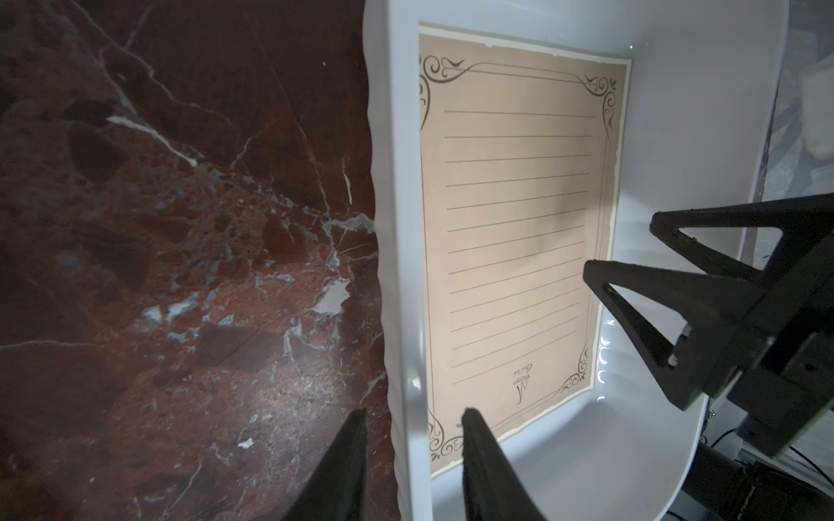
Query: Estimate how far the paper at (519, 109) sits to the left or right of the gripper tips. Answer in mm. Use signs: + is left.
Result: -62
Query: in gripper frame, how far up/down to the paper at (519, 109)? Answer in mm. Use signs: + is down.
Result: -84
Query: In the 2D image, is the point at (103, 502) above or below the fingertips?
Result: below
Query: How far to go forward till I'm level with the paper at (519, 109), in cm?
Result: 13.0
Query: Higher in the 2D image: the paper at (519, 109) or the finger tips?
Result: the paper at (519, 109)
